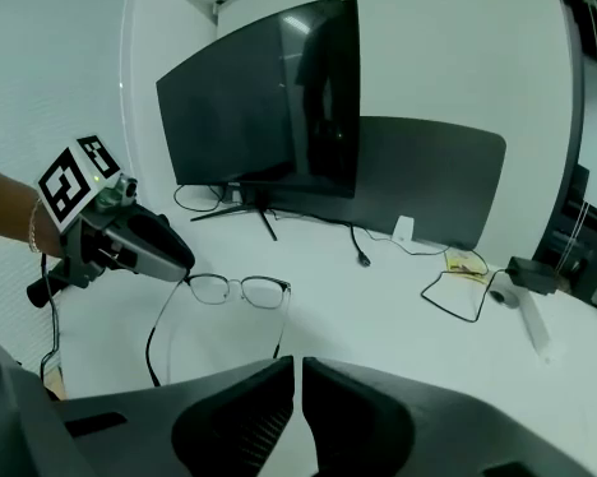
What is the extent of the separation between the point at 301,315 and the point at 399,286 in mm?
164

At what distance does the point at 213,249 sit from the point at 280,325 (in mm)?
258

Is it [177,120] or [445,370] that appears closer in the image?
[445,370]

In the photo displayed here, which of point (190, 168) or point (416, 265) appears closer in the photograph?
point (416, 265)

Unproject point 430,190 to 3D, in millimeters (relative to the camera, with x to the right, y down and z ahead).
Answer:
(264, -101, 345)

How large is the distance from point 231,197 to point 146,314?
1.727 feet

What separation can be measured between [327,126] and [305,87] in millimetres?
84

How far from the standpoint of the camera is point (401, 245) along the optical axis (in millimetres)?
396

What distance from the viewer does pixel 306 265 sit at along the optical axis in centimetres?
33.5

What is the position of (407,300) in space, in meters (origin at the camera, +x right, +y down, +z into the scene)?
(0.158, 0.086, 0.249)

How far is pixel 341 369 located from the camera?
3.12 inches

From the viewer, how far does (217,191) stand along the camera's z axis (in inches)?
24.45

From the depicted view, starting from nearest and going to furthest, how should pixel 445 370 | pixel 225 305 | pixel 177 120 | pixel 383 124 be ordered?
1. pixel 445 370
2. pixel 225 305
3. pixel 383 124
4. pixel 177 120

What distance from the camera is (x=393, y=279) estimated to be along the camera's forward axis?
29.3cm

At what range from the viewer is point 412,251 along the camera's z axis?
37.2cm

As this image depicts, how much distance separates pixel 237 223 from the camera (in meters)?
0.524

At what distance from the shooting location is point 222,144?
0.455 meters

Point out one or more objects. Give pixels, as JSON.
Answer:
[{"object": "glasses", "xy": [263, 293]}]
